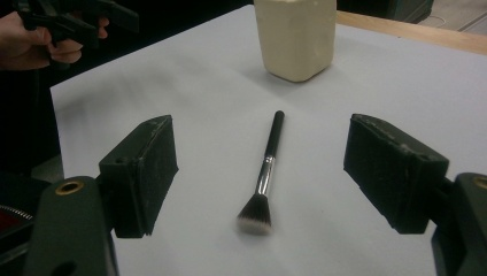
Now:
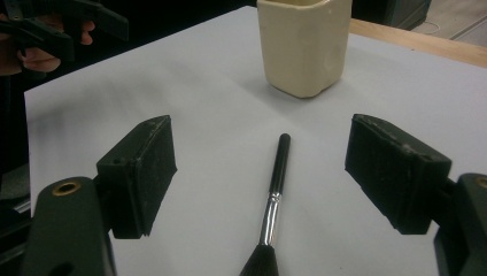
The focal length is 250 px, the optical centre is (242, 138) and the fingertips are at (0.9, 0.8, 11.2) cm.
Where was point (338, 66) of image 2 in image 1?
[327, 52]
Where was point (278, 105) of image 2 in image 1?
[274, 88]
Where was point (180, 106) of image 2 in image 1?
[188, 93]
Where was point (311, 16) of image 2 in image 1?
[300, 8]
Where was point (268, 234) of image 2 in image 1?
[262, 185]
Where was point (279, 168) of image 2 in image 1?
[273, 137]
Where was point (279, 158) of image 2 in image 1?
[273, 130]
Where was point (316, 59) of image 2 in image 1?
[306, 45]
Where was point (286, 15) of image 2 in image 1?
[278, 8]
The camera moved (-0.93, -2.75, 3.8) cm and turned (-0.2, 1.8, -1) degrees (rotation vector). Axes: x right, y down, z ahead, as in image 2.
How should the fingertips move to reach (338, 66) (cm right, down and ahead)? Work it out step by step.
Same point in image 1: (327, 52)
Lens distortion: small
Without the rotation = (327, 52) rotated by (0.2, -1.8, 1) degrees = (320, 53)
Shift in x = 320 - 338 = -18 px
Pixels from centre = 320 - 242 = 78 px
Depth = (focal length * move right - pixels from centre * move ahead) / shift = (250 * (-0.93) - 78 * 3.8) / (-18) = (-232.5 - 296.4) / (-18) = -528.9 / (-18) = 29.4 cm
Right of the camera ≈ 11.3 cm
Down from the camera ≈ -8.6 cm
Offset = (right, down, depth) - fingertips = (11.3, -8.6, 29.4) - (0.9, 0.8, 11.2) = (10.4, -9.4, 18.2) cm
Would the fingertips close on that exact spot? no
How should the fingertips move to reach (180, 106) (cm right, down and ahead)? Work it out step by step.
Same point in image 1: (188, 93)
Lens distortion: small
Without the rotation = (188, 93) rotated by (0.2, -1.8, 1) degrees = (180, 91)
Shift in y = 91 - 106 = -15 px
Pixels from centre = 91 - 138 = -47 px
Depth = (focal length * move down - pixels from centre * move ahead) / shift = (250 * (-2.75) - (-47) * 3.8) / (-15) = (-687.5 - (-178.6)) / (-15) = -508.9 / (-15) = 33.9 cm
Right of the camera = (x - centre x) * depth / focal length = (180 - 242) * 33.9 / 250 = -8.4 cm
Down from the camera = (y - centre y) * depth / focal length = (106 - 138) * 33.9 / 250 = -4.3 cm
Offset = (right, down, depth) - fingertips = (-8.4, -4.3, 33.9) - (0.9, 0.8, 11.2) = (-9.3, -5.1, 22.7) cm
Would the fingertips close on that exact spot? no
